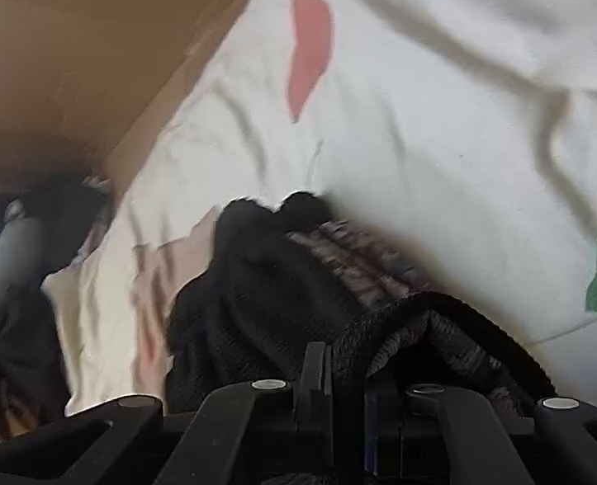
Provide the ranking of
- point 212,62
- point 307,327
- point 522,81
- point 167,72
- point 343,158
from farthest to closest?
1. point 167,72
2. point 212,62
3. point 343,158
4. point 307,327
5. point 522,81

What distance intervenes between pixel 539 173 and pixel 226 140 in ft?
0.93

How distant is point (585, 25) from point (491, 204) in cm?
7.4

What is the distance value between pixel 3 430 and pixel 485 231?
2.474 feet

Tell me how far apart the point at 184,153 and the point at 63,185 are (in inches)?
17.86

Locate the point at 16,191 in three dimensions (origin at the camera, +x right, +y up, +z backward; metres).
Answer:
(-0.457, 0.077, -0.916)

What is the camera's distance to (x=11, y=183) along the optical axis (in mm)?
894

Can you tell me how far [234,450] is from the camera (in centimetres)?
7.6

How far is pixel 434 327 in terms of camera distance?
13.0cm

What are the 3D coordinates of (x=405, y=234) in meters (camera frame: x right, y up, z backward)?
(0.046, 0.003, -0.261)

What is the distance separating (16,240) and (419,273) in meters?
0.75

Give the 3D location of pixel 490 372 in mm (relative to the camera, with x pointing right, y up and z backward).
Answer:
(44, -31, -136)

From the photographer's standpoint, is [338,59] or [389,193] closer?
[389,193]

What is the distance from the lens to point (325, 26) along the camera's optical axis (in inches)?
13.10

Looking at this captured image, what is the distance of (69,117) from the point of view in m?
0.76

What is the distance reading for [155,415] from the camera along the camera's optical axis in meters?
0.09

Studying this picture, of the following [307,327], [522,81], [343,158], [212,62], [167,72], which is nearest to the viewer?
[522,81]

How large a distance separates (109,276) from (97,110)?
0.22 meters

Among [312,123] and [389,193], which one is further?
[312,123]

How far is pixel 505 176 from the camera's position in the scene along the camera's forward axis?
21.0 cm

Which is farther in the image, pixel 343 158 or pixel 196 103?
pixel 196 103

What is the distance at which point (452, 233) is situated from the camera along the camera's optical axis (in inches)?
9.31

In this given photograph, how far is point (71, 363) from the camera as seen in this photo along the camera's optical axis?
0.71m
